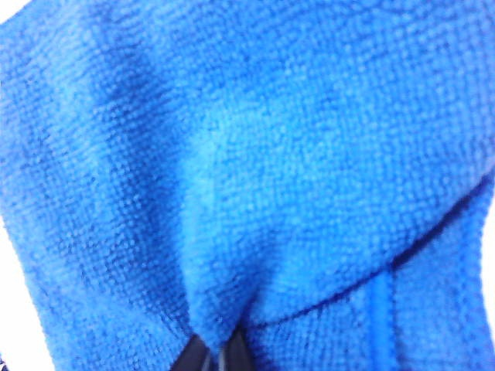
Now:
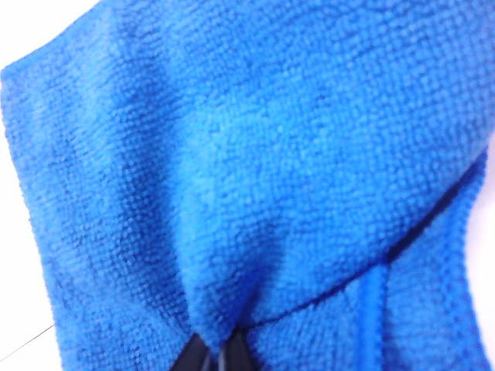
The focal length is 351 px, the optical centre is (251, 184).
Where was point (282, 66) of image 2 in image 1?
moved
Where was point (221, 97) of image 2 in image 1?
moved
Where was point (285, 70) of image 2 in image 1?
moved
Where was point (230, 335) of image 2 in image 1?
on the gripper
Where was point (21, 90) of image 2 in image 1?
out of view
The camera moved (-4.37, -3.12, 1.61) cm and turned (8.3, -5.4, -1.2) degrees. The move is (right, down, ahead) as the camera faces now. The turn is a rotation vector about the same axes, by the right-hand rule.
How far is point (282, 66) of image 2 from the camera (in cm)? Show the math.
In image 1: it moved, so can't triangulate
Depth by eye ≈ 9.1 cm
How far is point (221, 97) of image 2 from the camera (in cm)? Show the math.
In image 1: it moved, so can't triangulate
Depth by eye ≈ 9.6 cm
